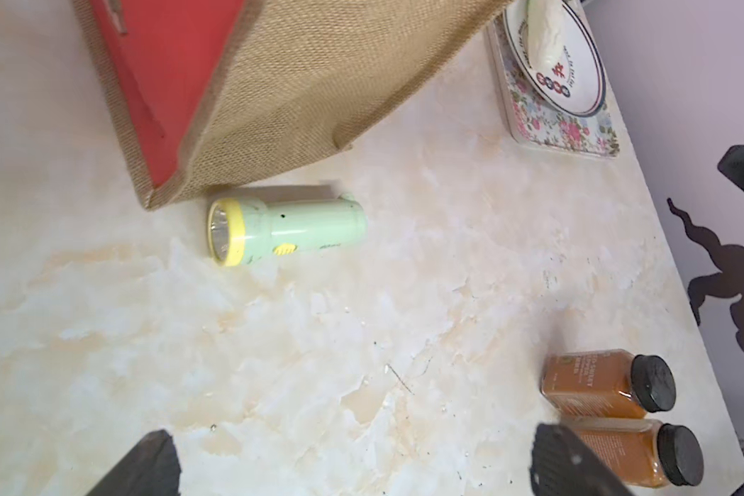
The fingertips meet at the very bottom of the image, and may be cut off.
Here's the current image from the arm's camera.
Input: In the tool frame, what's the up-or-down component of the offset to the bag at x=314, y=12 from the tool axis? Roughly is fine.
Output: In the gripper frame, the vertical correction needed to align with the bag is 6 cm up.
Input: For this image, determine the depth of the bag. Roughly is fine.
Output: The estimated depth of the bag from the camera is 21 cm.
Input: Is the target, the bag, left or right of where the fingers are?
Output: Aligning the TCP with the bag requires a shift to the left.
